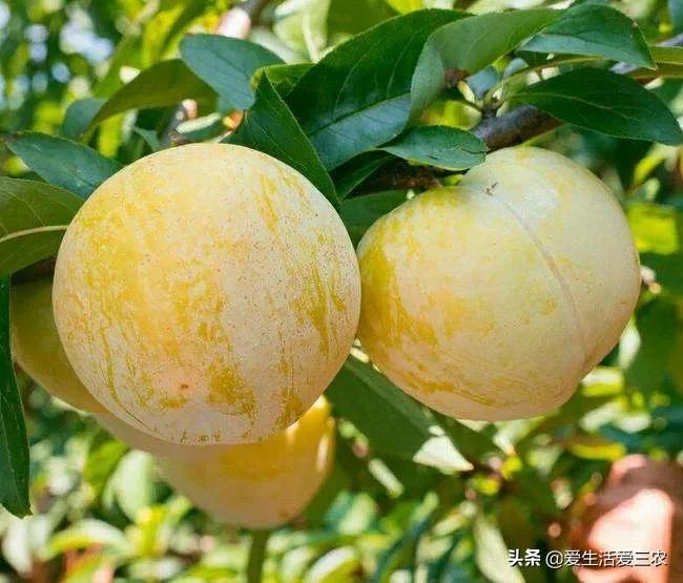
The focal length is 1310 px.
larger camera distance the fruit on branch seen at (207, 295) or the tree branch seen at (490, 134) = the tree branch
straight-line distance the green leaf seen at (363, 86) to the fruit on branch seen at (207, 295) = 71 mm
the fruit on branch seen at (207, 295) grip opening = 54 mm
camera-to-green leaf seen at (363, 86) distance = 276 mm
